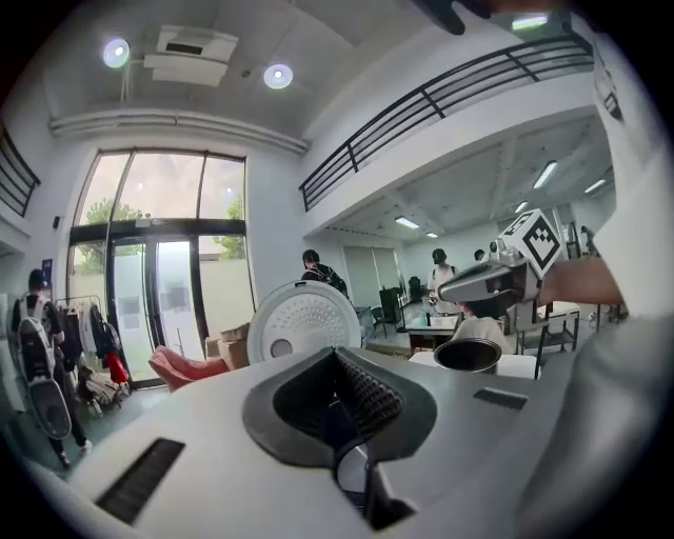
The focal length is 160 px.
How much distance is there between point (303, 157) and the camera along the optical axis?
12.259ft

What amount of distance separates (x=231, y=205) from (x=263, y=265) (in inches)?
57.47

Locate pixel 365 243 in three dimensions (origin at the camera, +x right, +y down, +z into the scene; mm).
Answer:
(1150, -831, 5092)

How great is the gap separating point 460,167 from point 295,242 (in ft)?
11.26

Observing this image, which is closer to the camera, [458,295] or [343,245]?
[458,295]

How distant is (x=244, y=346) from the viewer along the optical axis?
4.649 feet

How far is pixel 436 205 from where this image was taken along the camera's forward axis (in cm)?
338.0

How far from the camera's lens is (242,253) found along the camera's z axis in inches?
112.37

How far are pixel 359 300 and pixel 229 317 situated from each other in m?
3.22

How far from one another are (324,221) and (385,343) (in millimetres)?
2842

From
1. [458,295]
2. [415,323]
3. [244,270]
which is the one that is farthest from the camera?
[244,270]

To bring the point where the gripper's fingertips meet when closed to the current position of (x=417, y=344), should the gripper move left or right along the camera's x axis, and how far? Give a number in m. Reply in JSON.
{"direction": "right", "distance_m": 1.131}

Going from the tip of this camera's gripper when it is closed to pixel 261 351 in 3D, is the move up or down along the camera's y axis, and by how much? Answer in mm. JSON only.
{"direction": "down", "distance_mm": 105}

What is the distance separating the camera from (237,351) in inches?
52.89

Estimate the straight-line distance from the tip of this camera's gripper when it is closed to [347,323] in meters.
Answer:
0.27

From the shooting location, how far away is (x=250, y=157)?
9.727ft

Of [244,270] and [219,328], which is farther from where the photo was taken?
[244,270]

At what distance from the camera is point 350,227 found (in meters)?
4.29

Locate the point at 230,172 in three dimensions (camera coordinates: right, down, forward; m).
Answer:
(-2.234, -2.157, 2.854)

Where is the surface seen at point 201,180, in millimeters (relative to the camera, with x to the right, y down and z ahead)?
(-2583, -1776, 2407)

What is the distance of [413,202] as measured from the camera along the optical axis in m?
3.09

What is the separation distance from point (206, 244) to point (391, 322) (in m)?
4.93

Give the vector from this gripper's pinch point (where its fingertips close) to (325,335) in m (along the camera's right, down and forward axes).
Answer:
(-0.019, 0.096, 0.231)

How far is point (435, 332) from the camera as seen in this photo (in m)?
1.60

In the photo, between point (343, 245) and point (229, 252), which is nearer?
point (229, 252)

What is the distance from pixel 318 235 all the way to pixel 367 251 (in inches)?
79.28

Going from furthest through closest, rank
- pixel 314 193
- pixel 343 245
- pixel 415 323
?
pixel 343 245 > pixel 314 193 > pixel 415 323
